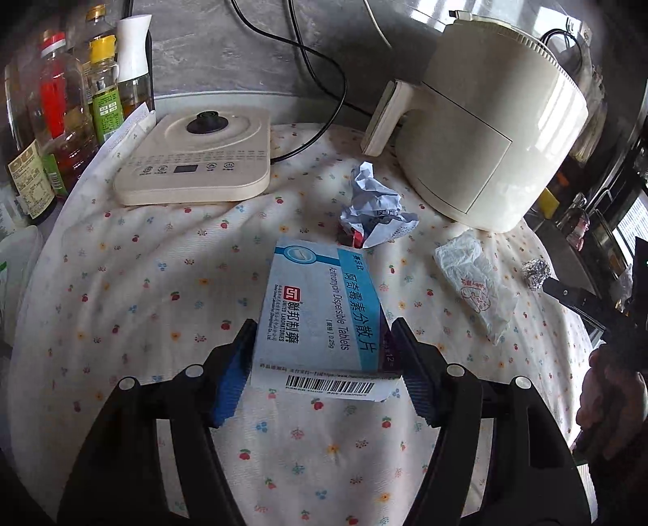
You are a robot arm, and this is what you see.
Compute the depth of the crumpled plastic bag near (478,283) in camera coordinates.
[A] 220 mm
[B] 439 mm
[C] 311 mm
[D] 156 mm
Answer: [A]
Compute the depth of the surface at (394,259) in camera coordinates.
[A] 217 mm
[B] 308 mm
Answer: [A]
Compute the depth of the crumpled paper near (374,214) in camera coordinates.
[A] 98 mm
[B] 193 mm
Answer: [B]
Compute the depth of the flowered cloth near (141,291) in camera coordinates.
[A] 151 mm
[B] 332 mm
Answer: [A]
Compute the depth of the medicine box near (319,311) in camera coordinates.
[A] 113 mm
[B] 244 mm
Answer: [A]
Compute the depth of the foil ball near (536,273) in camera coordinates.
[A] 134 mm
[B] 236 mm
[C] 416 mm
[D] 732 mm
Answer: [B]
